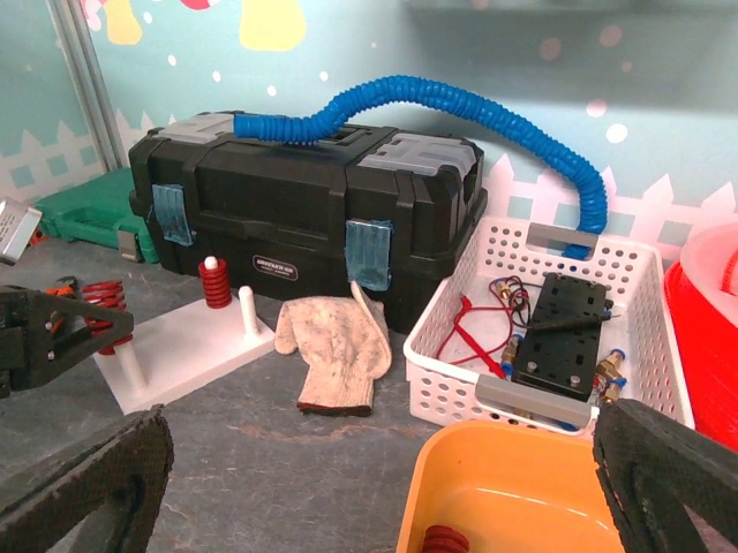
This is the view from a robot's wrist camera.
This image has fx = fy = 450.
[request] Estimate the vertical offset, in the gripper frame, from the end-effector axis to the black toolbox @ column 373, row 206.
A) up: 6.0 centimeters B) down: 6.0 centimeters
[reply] B
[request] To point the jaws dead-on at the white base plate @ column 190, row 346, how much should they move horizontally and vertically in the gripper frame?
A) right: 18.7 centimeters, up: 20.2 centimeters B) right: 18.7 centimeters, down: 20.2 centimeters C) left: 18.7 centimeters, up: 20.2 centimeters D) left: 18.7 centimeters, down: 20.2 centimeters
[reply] D
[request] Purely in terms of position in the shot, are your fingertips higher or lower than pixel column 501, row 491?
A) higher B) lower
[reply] A
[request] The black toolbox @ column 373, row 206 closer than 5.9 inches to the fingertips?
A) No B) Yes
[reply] A
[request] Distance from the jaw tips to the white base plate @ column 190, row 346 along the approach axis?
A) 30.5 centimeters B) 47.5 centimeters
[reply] A
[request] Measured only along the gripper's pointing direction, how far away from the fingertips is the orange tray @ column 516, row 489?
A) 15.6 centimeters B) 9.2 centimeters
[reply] A
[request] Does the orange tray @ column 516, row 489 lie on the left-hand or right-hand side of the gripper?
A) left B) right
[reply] B
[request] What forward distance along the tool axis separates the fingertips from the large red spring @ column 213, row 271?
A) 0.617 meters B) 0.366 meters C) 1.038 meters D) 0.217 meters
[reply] B
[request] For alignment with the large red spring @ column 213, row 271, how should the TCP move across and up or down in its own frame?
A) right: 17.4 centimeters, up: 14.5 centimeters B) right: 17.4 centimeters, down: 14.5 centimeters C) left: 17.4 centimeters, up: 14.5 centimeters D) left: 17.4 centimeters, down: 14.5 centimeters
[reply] D
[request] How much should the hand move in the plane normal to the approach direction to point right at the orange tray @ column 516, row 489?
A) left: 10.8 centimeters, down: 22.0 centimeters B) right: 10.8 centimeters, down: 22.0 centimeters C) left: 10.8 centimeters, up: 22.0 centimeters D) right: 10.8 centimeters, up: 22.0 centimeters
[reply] B
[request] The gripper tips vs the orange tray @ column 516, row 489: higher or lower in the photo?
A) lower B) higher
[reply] B
